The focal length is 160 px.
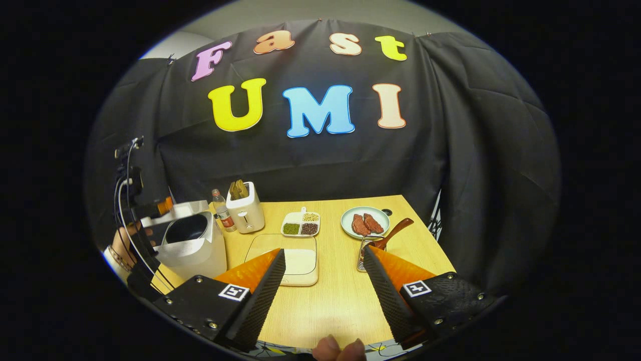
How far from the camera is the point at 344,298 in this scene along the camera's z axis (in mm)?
324

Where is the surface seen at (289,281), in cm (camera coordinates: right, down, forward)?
(-8.7, 30.6, 36.1)

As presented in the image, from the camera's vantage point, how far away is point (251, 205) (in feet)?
1.824

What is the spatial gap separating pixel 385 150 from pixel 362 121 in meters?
0.219

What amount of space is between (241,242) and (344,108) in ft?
2.728

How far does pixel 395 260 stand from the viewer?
0.107 meters

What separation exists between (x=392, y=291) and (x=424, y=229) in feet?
2.042

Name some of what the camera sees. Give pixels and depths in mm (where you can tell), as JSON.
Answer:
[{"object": "wooden spoon", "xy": [392, 234], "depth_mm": 384}, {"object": "chopstick holder", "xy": [360, 262]}, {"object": "table", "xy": [340, 296], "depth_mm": 333}, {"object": "rice tray", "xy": [295, 260], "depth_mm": 457}]

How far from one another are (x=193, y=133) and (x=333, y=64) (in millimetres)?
863

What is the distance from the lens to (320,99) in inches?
27.09

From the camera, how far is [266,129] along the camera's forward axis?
727 millimetres

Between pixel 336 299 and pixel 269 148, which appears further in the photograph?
pixel 269 148

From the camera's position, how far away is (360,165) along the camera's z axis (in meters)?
0.841

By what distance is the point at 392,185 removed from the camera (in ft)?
2.885

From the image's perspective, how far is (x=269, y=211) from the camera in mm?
742

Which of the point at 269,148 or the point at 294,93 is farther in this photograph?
the point at 269,148

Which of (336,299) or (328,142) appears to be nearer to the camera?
(336,299)

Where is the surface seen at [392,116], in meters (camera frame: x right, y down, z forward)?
(0.378, -0.404, 0.722)
